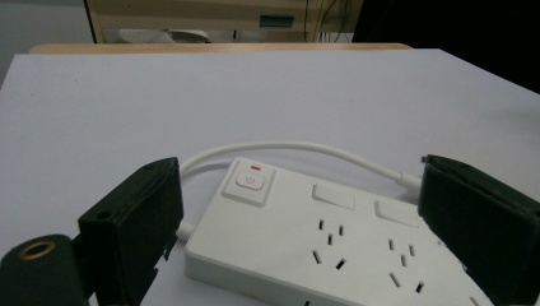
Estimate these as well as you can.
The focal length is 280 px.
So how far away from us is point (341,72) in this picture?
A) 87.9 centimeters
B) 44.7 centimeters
B
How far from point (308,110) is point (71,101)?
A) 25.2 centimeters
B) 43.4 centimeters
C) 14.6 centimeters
A
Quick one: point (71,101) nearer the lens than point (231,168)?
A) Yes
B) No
B
